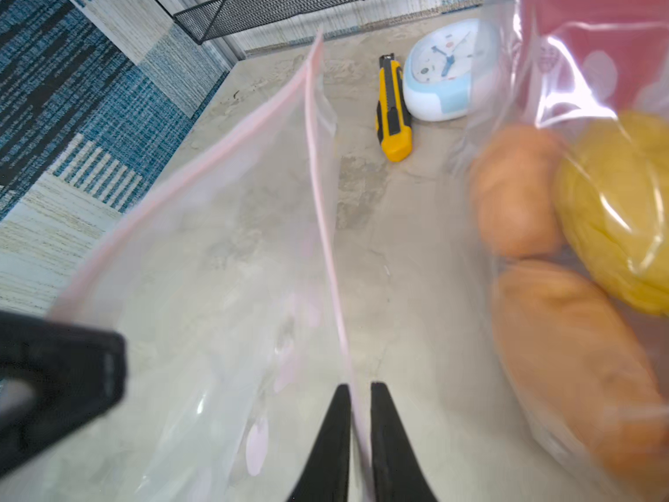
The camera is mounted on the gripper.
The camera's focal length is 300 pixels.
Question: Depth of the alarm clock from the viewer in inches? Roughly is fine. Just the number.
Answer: 12

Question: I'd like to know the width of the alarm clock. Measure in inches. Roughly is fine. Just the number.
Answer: 3

